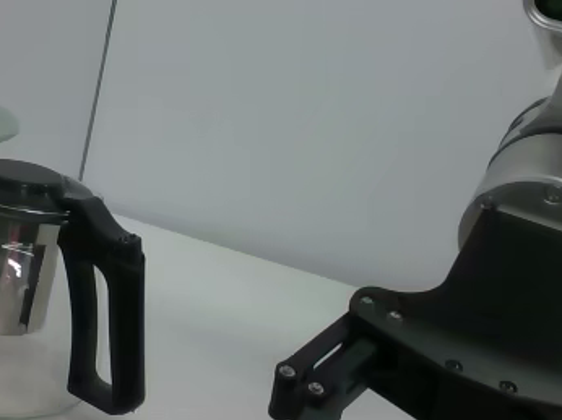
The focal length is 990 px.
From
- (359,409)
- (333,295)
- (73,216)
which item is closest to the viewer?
(73,216)

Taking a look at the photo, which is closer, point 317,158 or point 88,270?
point 88,270

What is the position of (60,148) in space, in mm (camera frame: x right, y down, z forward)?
(-207, -58, 918)

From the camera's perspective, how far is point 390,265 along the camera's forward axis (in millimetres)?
916

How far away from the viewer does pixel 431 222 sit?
0.90 metres

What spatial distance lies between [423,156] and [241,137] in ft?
0.54

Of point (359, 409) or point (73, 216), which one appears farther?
point (359, 409)

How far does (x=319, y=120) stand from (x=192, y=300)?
0.23 metres

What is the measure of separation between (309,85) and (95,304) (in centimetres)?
42.9

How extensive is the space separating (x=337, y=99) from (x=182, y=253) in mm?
195

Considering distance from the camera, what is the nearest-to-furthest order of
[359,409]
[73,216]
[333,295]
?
1. [73,216]
2. [359,409]
3. [333,295]

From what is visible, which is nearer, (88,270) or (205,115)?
(88,270)

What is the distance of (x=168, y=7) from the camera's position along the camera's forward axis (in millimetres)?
896

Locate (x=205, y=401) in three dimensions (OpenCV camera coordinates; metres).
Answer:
(-0.045, 0.115, 0.595)

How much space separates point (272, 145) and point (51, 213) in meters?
0.44

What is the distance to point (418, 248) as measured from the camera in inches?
35.75

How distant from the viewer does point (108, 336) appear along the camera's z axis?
55.3 centimetres

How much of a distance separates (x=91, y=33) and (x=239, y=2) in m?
0.14

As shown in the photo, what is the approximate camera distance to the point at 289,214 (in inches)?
36.26

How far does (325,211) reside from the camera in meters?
0.91

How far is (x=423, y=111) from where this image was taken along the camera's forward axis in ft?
2.88

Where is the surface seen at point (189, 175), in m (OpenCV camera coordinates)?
(-0.086, -0.032, 0.929)

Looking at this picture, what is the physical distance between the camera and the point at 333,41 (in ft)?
2.88
